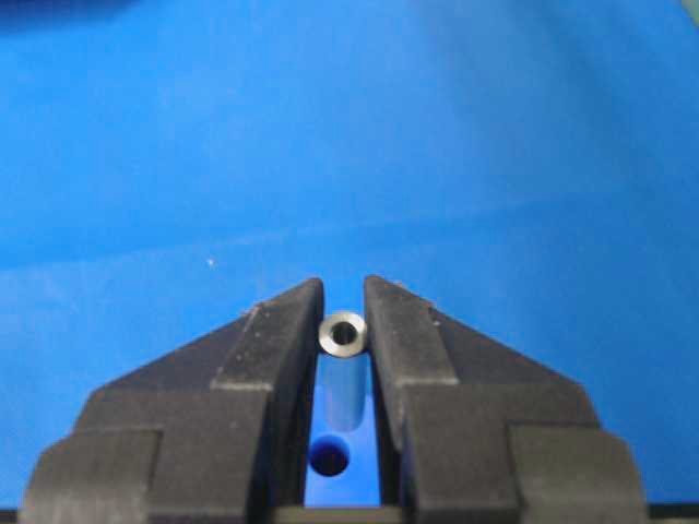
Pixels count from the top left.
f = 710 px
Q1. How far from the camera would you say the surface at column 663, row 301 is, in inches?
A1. 12.0

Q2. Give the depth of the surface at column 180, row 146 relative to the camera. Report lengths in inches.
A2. 13.7

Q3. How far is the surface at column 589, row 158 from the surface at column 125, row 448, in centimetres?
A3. 31.5

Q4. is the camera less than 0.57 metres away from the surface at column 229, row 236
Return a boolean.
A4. true

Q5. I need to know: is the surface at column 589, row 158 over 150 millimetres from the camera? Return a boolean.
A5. true

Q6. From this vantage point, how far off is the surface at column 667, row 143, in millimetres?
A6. 350

